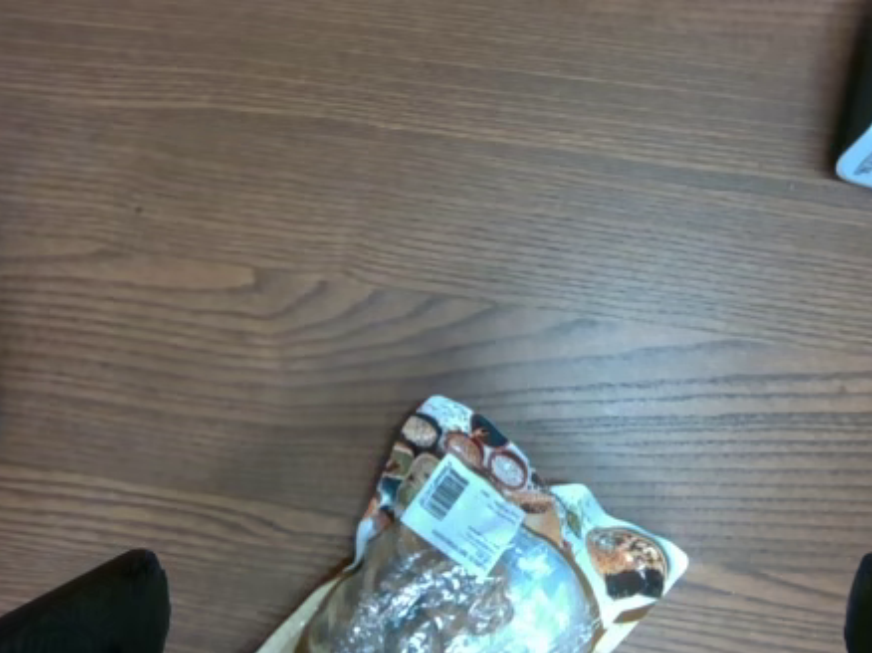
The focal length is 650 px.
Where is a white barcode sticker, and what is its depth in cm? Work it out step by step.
Position in the image: (458, 514)
Opposite edges: (424, 487), (506, 546)
Span in the image = sqrt((506 - 424)^2 + (546 - 487)^2) = 101 px
True span: about 4.8 cm
Distance = focal length * true span / span in the image = 650 * 4.8 / 101 = 30.9 cm
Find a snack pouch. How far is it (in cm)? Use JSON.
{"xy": [498, 586], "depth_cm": 30.1}
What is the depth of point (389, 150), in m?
0.358
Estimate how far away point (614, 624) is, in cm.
31.5
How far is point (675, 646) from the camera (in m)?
0.336
